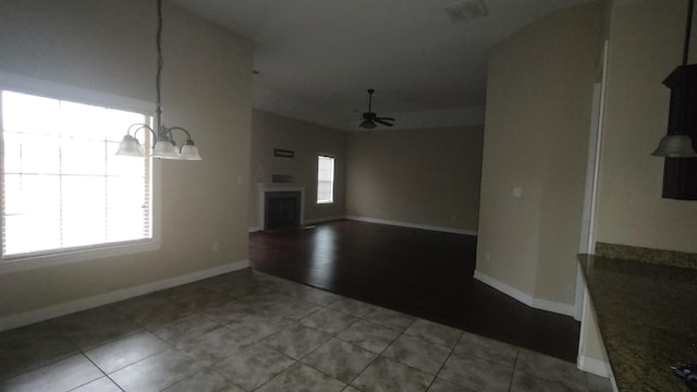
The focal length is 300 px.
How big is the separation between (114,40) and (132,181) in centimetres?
136

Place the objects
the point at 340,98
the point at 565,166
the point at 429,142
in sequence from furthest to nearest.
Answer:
the point at 429,142 > the point at 340,98 > the point at 565,166

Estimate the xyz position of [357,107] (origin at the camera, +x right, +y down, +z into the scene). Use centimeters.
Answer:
(24, -226, 762)

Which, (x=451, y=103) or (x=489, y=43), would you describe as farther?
(x=451, y=103)

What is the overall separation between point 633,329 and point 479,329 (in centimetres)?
190

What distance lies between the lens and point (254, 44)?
4160 mm

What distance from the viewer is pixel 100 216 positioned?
296 cm

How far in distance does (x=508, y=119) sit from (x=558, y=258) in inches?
68.0

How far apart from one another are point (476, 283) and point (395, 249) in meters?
2.04

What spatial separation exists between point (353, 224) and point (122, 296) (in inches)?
244

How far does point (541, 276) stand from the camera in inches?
128

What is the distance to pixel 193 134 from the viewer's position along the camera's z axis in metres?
3.54

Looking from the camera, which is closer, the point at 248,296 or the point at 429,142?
the point at 248,296

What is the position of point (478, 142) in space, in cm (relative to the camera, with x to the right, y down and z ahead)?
(329, -136, 755)

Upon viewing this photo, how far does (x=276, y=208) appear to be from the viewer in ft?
24.8

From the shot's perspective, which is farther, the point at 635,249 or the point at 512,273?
the point at 512,273

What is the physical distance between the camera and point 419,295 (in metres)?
3.55

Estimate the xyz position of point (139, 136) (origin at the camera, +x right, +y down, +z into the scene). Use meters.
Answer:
(-2.26, -0.64, 3.24)

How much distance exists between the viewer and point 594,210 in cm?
217

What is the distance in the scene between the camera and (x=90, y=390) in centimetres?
182

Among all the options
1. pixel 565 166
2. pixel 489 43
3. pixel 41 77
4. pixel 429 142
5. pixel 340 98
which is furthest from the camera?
pixel 429 142

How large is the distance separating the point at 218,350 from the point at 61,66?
2.75 m

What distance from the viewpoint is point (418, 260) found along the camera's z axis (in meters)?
5.14
